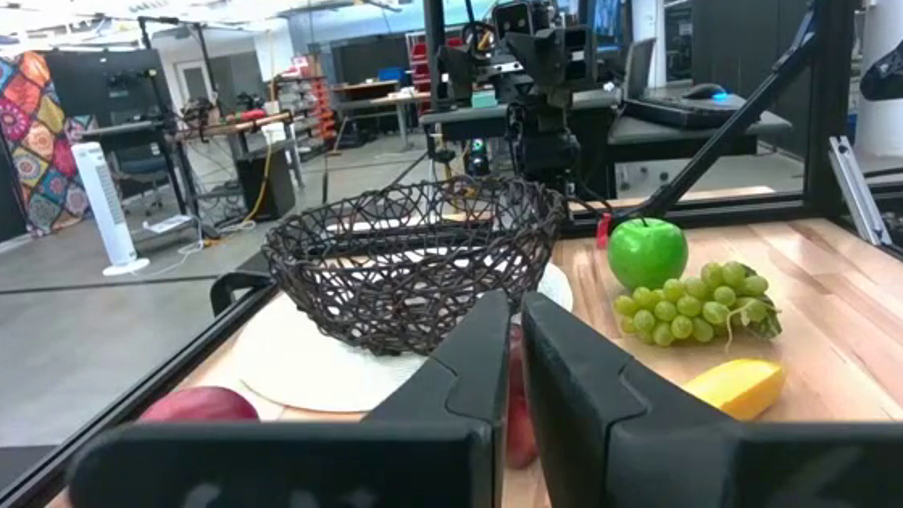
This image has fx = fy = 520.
If a wiper moved rightward across the whole photo, which would it pass later, the green apple at (647,249) or the dark red apple at (195,403)?
(A) the green apple
(B) the dark red apple
A
After exchanging the two side halves of this picture, would the right half contain the green apple at (647,249)?
(A) no
(B) yes
A
With a gradient filter shading the lower part of the frame, which of the dark red apple at (195,403) or the green apple at (647,249) receives heavier shading?
(A) the green apple
(B) the dark red apple
B
After mirroring the image left-to-right, is the dark red apple at (195,403) on the left or right side?
(A) left
(B) right
B
